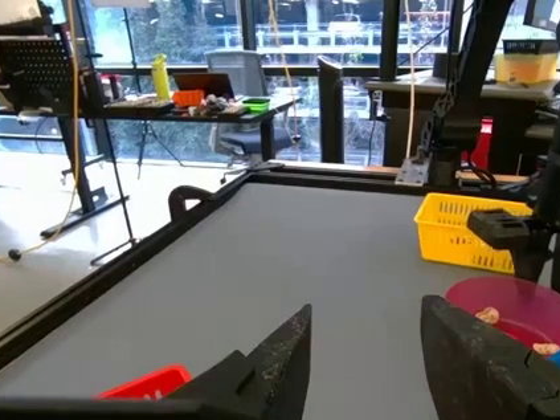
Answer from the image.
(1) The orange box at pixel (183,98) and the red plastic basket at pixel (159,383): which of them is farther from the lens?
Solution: The orange box is deeper.
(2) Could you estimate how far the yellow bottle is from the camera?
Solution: 245.3 cm.
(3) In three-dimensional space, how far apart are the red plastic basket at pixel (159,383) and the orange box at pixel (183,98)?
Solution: They're about 234.8 cm apart.
